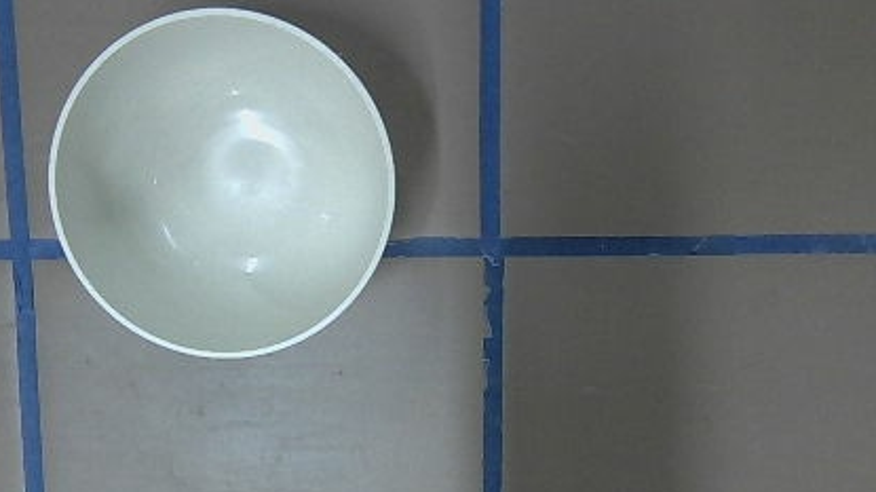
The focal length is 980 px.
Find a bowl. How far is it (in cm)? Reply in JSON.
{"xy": [224, 169], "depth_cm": 49.0}
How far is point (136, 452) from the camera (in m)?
0.515
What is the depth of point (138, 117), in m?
0.457
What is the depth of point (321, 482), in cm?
51.6
